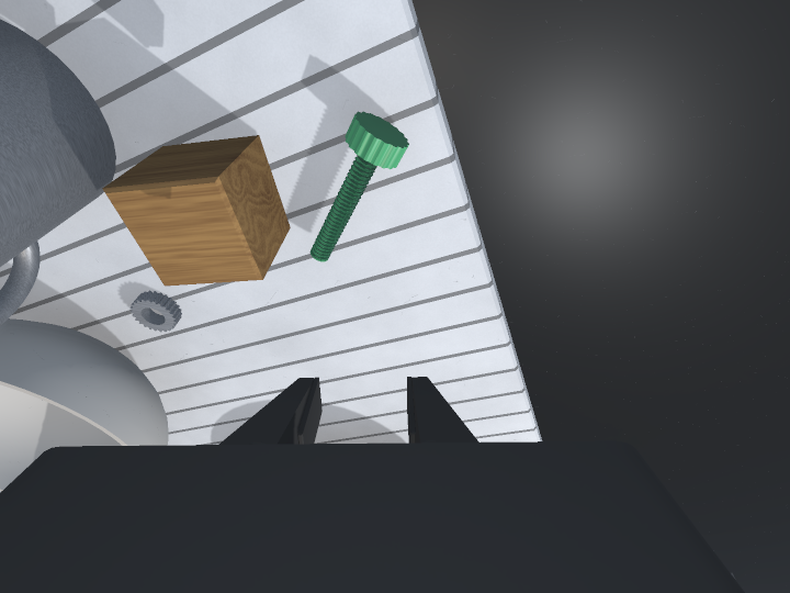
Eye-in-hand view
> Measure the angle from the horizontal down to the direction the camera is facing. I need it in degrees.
50 deg
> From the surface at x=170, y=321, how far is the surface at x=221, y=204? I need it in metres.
0.131 m
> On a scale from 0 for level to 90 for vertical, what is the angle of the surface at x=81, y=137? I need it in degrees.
90 deg
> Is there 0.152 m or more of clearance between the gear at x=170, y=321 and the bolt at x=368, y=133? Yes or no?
no
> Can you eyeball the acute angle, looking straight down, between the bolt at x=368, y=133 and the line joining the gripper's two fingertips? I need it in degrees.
61 deg
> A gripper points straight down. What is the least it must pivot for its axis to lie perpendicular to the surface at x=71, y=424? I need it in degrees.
43 deg
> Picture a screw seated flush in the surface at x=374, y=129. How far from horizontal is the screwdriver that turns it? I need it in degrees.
1 deg
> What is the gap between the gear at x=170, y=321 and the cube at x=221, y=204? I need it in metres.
0.060 m
